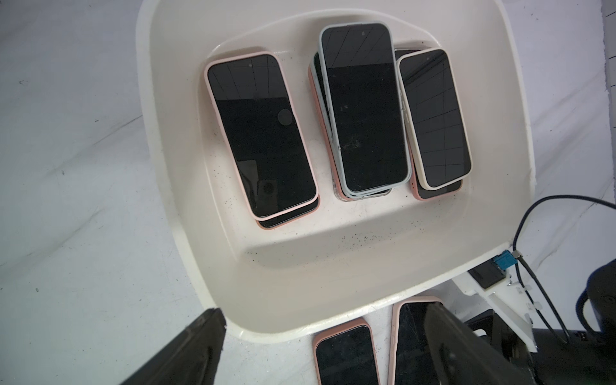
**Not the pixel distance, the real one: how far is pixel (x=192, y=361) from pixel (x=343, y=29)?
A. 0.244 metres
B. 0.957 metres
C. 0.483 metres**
A

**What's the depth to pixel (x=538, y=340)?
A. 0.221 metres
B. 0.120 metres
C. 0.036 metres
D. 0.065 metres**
A

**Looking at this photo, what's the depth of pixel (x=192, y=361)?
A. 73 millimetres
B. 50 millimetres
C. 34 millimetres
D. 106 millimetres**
A

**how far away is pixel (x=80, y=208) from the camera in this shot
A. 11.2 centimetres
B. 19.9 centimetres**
B

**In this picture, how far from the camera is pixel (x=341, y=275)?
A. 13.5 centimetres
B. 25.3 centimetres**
B

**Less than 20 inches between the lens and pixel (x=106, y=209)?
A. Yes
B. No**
A

